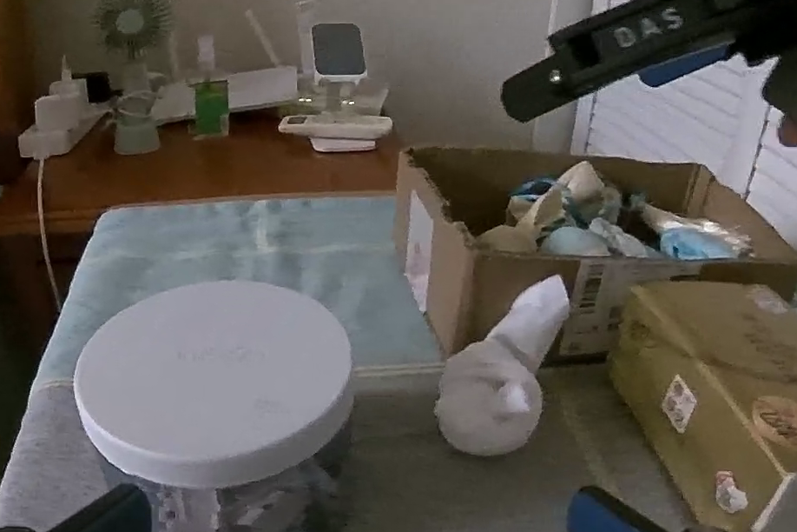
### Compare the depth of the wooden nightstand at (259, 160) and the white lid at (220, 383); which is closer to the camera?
The white lid.

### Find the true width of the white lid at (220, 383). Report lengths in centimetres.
9.2 cm.

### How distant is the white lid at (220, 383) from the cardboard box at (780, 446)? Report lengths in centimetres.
20.1 cm.

